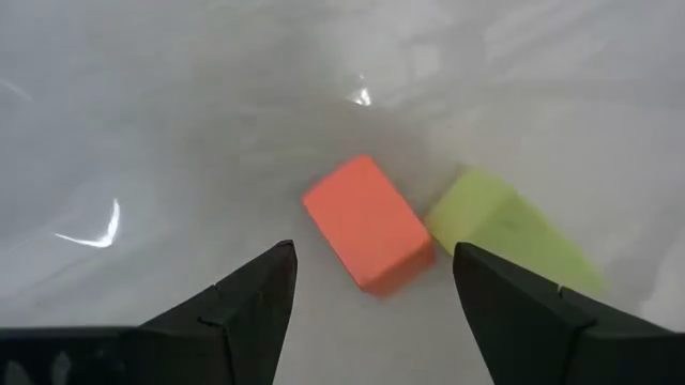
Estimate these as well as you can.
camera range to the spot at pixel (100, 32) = 11 cm.
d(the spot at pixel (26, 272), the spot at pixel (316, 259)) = 11 cm.
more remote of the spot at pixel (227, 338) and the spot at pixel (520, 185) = The spot at pixel (520, 185).
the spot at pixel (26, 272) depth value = 13 cm.
